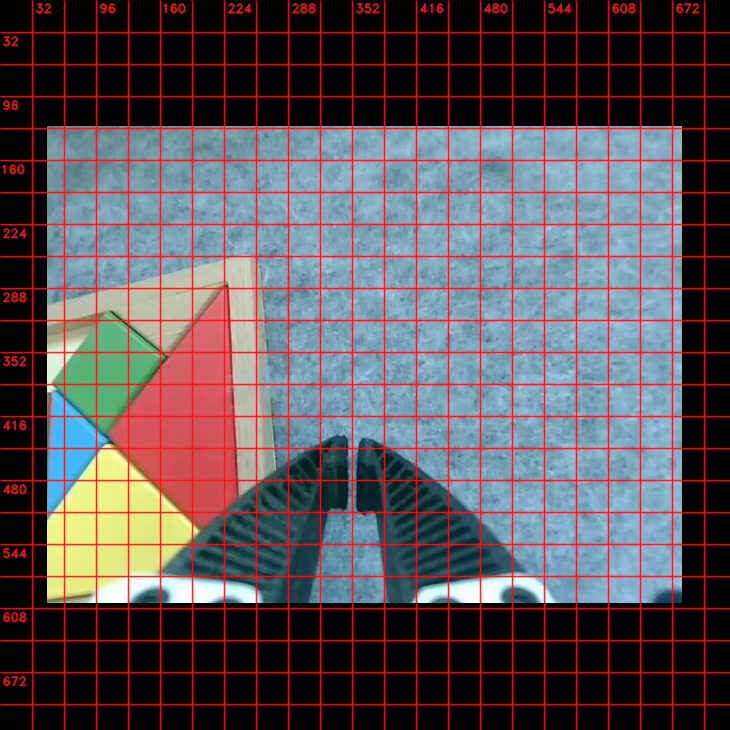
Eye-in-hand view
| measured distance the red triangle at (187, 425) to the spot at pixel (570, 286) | 0.140 m |
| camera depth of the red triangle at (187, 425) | 0.158 m |
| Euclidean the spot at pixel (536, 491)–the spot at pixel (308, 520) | 0.077 m |
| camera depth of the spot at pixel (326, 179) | 0.183 m |
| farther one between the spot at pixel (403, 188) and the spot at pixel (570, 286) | the spot at pixel (403, 188) |
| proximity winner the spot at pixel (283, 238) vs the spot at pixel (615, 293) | the spot at pixel (615, 293) |
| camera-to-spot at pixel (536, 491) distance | 0.138 m |
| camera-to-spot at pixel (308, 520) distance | 0.095 m |
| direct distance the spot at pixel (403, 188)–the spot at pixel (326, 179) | 0.033 m |
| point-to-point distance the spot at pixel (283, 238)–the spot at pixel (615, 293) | 0.123 m |
